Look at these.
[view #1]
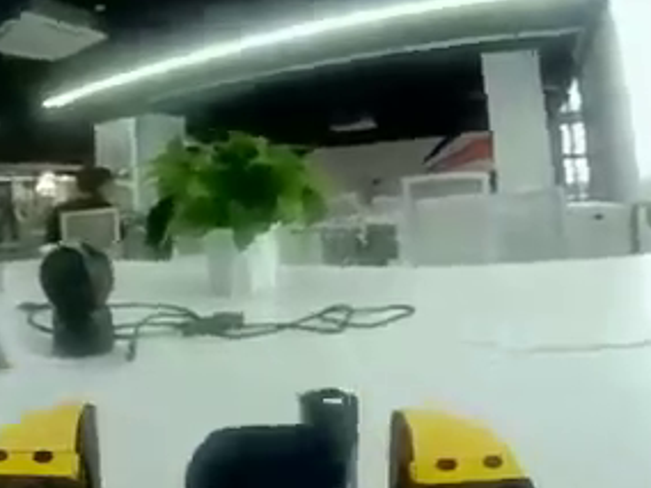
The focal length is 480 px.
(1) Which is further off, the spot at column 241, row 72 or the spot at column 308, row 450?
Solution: The spot at column 241, row 72
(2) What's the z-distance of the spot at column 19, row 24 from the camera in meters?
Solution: 2.72 meters
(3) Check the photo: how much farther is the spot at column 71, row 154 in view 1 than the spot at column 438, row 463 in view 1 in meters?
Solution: 4.45 meters
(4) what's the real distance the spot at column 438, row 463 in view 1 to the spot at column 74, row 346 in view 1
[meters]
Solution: 0.54 meters
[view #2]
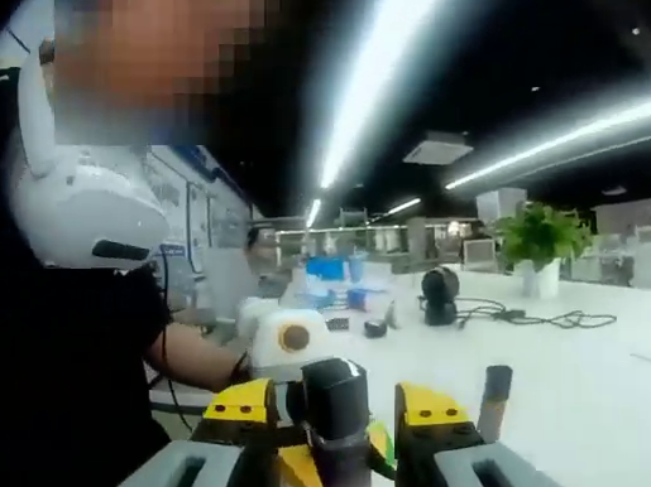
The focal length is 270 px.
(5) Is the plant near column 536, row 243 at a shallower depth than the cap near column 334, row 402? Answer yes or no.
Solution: No
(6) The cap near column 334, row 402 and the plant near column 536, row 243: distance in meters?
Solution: 0.81 meters
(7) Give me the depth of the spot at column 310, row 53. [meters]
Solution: 1.85 meters
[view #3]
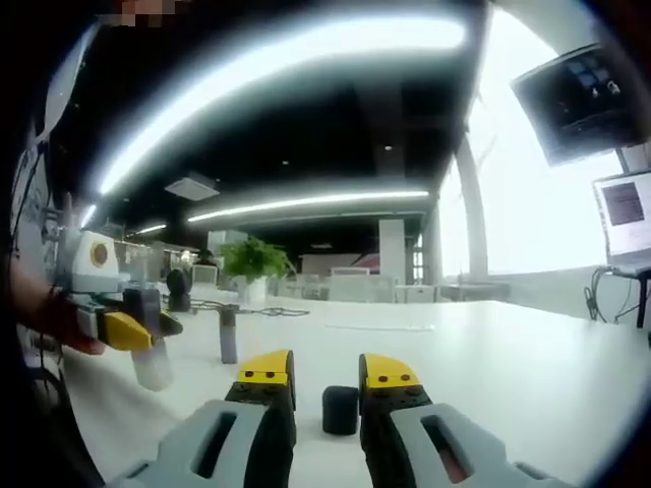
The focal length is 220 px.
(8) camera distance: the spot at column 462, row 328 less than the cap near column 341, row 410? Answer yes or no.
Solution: No
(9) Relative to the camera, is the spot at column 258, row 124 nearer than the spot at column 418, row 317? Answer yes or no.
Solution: No
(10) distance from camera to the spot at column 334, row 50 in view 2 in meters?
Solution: 1.82 meters
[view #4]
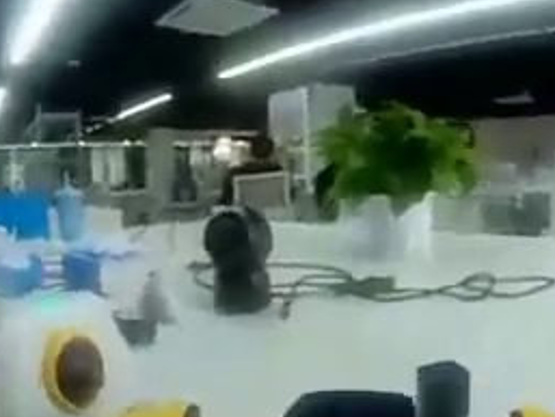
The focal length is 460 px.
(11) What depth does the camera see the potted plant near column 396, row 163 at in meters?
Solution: 0.83 meters
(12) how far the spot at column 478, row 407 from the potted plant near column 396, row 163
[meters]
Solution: 0.59 meters
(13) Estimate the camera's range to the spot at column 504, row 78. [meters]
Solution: 4.17 meters
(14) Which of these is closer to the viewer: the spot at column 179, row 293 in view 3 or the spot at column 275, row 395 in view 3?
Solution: The spot at column 275, row 395 in view 3
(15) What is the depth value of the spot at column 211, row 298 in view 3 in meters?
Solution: 0.88 meters
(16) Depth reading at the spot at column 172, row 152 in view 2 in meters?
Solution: 2.15 meters
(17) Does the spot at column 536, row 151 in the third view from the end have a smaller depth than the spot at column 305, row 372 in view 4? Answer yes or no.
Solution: No
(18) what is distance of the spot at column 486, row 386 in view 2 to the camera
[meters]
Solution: 0.18 meters
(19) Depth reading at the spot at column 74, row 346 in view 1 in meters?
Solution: 0.51 meters
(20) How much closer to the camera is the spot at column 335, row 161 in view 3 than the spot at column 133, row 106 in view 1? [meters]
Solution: 1.57 meters
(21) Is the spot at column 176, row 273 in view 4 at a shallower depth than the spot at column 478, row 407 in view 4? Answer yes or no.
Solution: No
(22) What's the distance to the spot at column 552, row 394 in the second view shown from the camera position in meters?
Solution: 0.20 meters
